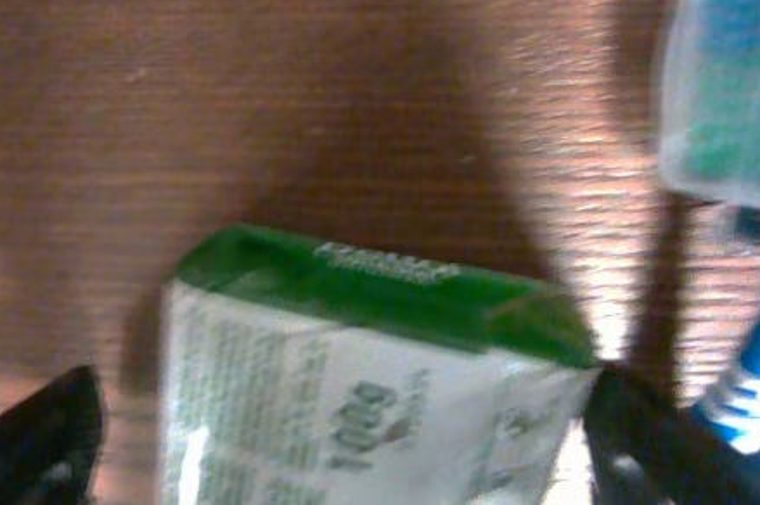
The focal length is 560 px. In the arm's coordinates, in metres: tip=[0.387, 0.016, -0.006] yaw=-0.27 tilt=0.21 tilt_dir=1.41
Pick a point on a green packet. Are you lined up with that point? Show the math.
Green packet: pixel (378, 374)
Spot straight below the gripper: (319, 397)
Gap right in the image ≈ 0.008 m
Gap up in the image ≈ 0.019 m
Image right, in the arm's axes = (cos(yaw), sin(yaw)) = (cos(-0.27), sin(-0.27)) = (0.964, -0.267)
Image up, in the arm's axes = (-sin(yaw), cos(yaw)) = (0.267, 0.964)
Move = gap right × image right + gap up × image up = 0.008 × (0.964, -0.267) + 0.019 × (0.267, 0.964) = (0.013, 0.016) m
Goal = tip + move = (0.387, 0.016) + (0.013, 0.016) = (0.400, 0.032) m
Length of the move = √(0.013² + 0.016²) = 0.021 m
Lined up (within 0.02 m)? 0.021 ≥ 0.02, so no
